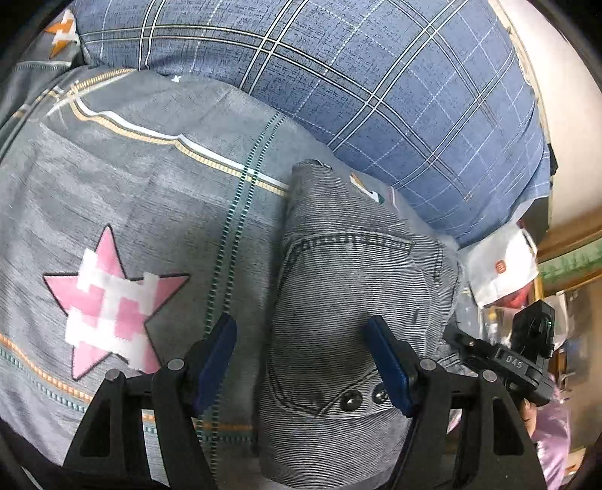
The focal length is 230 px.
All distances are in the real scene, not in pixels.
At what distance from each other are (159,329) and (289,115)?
11.60 inches

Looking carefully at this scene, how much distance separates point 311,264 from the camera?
13.4 centimetres

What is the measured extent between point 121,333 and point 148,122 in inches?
6.85

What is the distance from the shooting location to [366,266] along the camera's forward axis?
0.136 m

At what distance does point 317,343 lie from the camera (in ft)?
0.389

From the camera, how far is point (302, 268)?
5.35 inches

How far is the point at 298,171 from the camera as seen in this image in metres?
0.168

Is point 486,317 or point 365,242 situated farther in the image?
point 486,317

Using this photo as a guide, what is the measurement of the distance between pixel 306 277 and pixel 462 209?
1.607ft

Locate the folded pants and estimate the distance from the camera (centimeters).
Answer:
(350, 302), 12.6 centimeters

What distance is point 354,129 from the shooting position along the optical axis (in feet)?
0.972

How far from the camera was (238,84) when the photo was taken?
225 millimetres

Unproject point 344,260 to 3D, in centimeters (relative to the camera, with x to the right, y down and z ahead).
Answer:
(2.6, 0.3, 13.4)

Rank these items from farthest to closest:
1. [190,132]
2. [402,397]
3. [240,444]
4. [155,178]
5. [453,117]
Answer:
[453,117], [190,132], [155,178], [240,444], [402,397]

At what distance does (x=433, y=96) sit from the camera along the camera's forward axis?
0.798 feet

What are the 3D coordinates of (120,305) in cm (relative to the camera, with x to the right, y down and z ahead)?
(-10.7, 3.0, 10.5)

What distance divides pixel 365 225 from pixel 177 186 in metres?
0.137

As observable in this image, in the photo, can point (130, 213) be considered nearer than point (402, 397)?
No
